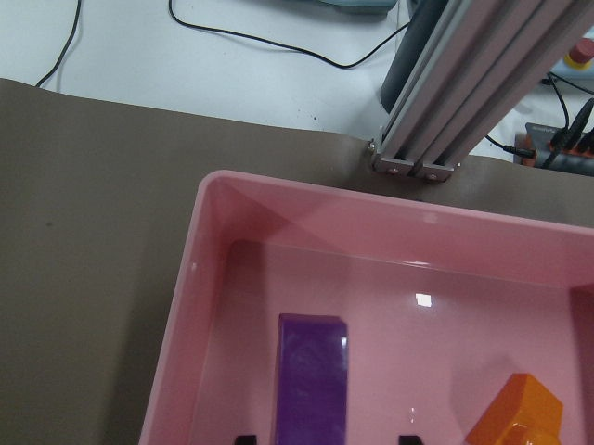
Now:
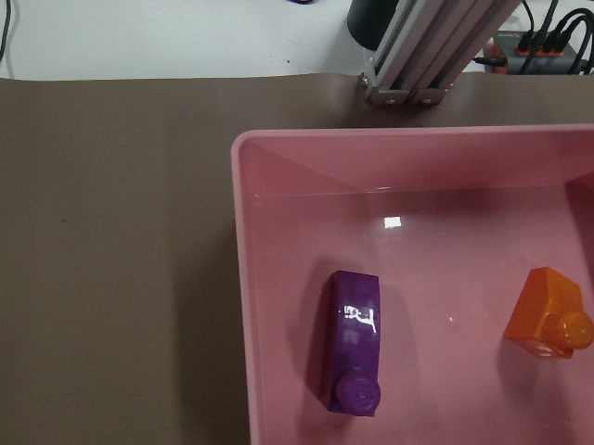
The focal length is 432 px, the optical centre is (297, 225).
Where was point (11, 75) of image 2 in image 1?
[58, 88]
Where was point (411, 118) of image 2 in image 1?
[414, 191]
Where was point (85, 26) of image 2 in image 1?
[136, 56]
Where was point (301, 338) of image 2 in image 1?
[248, 393]
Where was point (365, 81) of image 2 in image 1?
[372, 147]
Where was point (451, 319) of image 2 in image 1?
[413, 410]
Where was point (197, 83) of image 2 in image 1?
[210, 122]
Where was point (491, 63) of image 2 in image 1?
[520, 154]
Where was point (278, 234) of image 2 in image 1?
[252, 279]
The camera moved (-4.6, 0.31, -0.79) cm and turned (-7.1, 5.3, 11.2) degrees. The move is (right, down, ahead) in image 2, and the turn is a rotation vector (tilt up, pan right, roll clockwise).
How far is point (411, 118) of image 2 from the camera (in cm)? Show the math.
In image 1: (414, 191)
Lens distortion: small
Corrected for the turn = (414, 191) rotated by (7.1, -5.3, -11.2) degrees = (360, 119)
Parallax in x = 360 - 411 = -51 px
Pixels from centre = 360 - 297 = 63 px
Depth = (focal length × move right - pixels from centre × move ahead) / parallax = (432 × (-4.6) - 63 × (-0.79)) / (-51) = (-1987.2 - (-49.77)) / (-51) = -1937.43 / (-51) = 38.0 cm
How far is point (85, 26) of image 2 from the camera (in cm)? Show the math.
In image 1: (136, 56)
Lens distortion: small
Corrected for the turn = (136, 56) rotated by (7.1, -5.3, -11.2) degrees = (39, 25)
Parallax in x = 39 - 85 = -46 px
Pixels from centre = 39 - 297 = -258 px
Depth = (focal length × move right - pixels from centre × move ahead) / parallax = (432 × (-4.6) - (-258) × (-0.79)) / (-46) = (-1987.2 - 203.82) / (-46) = -2191.02 / (-46) = 47.6 cm
